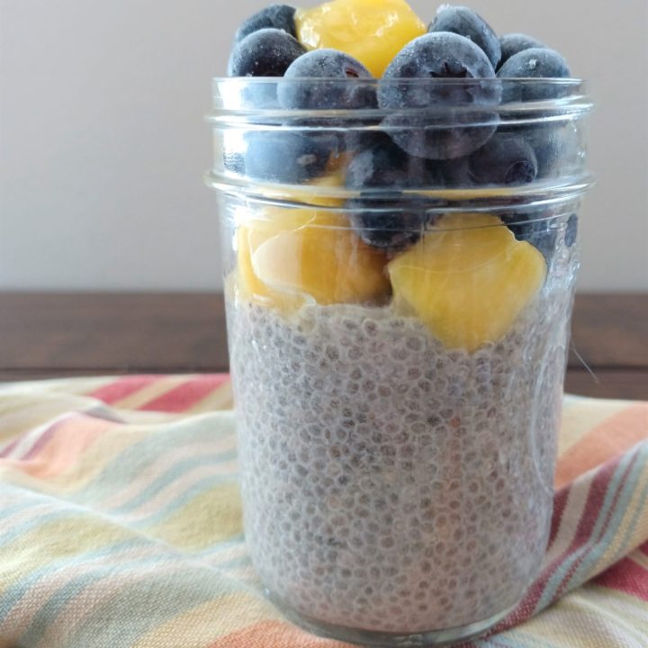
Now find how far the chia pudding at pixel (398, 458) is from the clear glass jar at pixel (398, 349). about 0.023 meters
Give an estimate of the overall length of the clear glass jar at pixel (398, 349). about 0.110 meters
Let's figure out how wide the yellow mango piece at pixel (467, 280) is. about 0.029 meters
